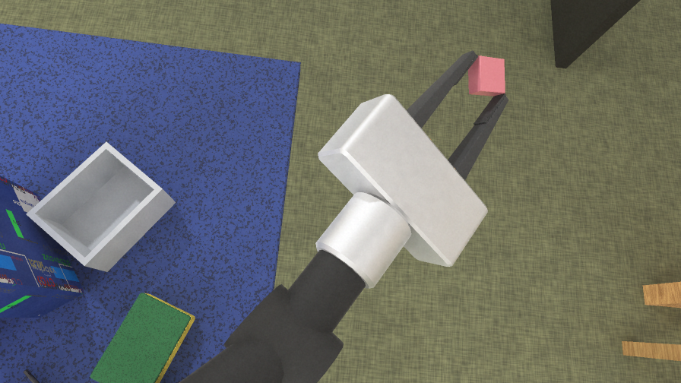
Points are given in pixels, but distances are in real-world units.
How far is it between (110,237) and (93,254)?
1.09 inches

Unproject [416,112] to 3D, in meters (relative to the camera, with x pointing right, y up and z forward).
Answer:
(0.062, 0.064, 0.356)

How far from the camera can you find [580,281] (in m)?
1.405

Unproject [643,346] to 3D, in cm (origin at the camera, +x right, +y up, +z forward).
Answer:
(88.8, -45.4, 127.5)

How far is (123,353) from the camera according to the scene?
546mm

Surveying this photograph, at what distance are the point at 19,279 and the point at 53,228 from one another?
0.111 meters

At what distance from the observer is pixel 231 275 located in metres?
0.619

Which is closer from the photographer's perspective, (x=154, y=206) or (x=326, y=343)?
(x=326, y=343)

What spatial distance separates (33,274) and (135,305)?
12.2 centimetres

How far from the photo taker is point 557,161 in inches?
59.88

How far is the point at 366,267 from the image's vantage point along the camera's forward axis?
315 millimetres

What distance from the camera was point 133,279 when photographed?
60.3cm

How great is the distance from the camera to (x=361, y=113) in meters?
0.343

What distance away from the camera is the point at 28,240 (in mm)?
520

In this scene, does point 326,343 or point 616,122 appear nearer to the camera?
point 326,343

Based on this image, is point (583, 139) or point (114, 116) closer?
point (114, 116)

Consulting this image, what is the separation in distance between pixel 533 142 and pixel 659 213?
494 mm

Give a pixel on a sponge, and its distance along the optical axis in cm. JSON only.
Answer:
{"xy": [144, 343], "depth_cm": 55.2}

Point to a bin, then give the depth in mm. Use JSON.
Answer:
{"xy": [102, 209], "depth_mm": 623}

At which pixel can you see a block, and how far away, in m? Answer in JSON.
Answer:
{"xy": [486, 77], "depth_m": 0.396}
